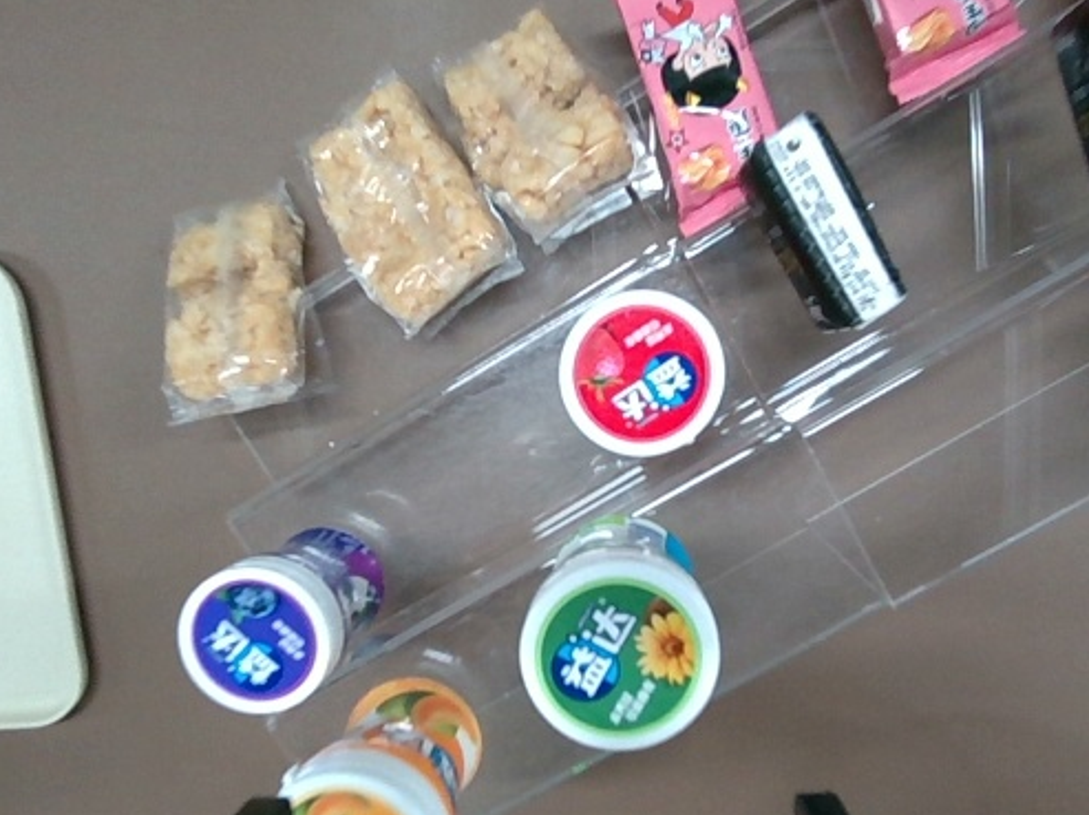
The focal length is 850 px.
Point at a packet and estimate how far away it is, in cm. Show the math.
Position in the image: (712, 107)
Edges: (653, 106), (756, 72)
Apparent span = sqrt((756 - 653)^2 + (106 - 72)^2) = 108 px
Real span: about 4.6 cm
Distance = focal length * real span / apparent span = 850 * 4.6 / 108 = 36.2 cm
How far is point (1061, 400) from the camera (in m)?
0.442
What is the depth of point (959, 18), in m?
0.355
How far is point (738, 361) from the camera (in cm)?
44.4
